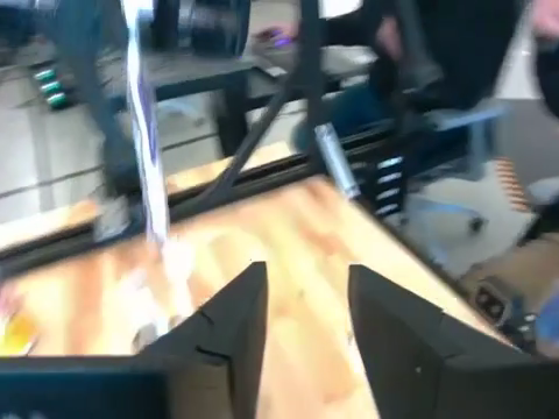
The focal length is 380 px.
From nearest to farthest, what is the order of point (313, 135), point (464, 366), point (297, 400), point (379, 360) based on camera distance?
1. point (464, 366)
2. point (379, 360)
3. point (297, 400)
4. point (313, 135)

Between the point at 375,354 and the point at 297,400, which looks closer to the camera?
the point at 375,354

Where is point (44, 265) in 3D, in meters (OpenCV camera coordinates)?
(-0.404, 0.097, 0.637)

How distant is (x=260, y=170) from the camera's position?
2.543ft

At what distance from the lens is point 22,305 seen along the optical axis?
0.568 m

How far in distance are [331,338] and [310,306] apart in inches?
2.27

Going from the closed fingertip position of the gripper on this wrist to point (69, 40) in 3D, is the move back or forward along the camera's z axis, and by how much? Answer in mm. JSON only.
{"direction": "forward", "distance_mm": 127}

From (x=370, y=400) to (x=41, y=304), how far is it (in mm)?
496

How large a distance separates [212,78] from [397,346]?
0.922 metres

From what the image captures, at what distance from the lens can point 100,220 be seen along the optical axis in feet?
2.197

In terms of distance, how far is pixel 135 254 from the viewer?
0.645 meters

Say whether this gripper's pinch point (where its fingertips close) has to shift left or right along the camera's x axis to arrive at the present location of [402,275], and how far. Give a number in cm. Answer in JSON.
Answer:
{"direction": "right", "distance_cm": 17.2}

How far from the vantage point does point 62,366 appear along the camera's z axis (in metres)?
0.035

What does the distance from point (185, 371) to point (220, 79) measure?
94.8 cm

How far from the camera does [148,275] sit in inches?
23.64

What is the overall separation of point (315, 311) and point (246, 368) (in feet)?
1.501

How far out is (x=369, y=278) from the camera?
3.71 inches

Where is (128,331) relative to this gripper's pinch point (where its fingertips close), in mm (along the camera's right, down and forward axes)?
(-217, 147, 404)

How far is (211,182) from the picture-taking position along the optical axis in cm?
73.5

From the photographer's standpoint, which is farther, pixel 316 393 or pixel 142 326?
pixel 142 326

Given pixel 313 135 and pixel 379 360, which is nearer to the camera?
pixel 379 360

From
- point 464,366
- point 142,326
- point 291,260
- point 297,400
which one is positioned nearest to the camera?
point 464,366

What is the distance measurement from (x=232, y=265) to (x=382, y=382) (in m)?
0.531

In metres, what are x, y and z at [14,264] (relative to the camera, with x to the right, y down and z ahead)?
(-0.441, 0.092, 0.614)

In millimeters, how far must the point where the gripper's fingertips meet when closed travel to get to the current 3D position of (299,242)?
525

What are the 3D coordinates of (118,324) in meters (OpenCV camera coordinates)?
(-0.228, 0.162, 0.524)

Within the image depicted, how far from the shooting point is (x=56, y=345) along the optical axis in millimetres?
504
